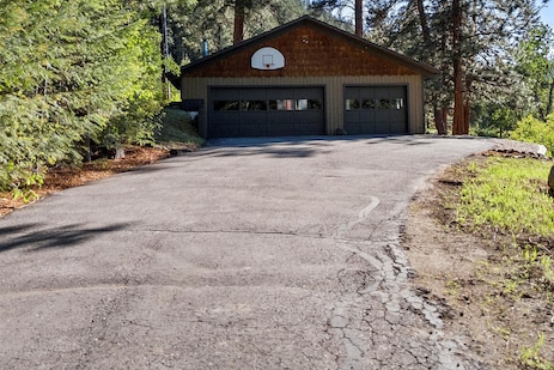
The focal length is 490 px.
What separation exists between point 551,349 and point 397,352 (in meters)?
0.83

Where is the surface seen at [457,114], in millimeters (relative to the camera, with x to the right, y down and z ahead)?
(8972, -3512, 23882)

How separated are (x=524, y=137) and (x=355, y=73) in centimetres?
979

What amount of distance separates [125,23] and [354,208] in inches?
261

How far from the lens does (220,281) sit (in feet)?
11.8

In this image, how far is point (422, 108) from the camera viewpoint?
20306 millimetres

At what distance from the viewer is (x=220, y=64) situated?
1904cm

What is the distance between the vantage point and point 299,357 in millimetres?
2577

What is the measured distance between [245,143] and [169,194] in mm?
8968

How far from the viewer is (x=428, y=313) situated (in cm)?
309

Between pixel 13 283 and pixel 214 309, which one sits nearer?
pixel 214 309

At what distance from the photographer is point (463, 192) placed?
21.5 ft

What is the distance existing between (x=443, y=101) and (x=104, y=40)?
2037 centimetres

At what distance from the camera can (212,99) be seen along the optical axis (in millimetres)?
19203

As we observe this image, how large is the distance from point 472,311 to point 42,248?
12.4 feet

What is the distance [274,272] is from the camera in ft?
12.4

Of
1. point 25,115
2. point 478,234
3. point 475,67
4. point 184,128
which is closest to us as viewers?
point 478,234

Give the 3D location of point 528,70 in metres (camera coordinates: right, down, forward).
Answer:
(19.35, -8.85, 36.85)

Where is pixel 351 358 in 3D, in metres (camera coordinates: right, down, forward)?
(0.39, 0.90, 2.57)

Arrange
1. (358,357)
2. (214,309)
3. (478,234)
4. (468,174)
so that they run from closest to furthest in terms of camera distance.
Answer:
(358,357) < (214,309) < (478,234) < (468,174)

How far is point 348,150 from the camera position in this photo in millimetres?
12254

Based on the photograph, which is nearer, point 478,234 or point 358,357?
point 358,357

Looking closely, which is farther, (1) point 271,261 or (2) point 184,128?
(2) point 184,128
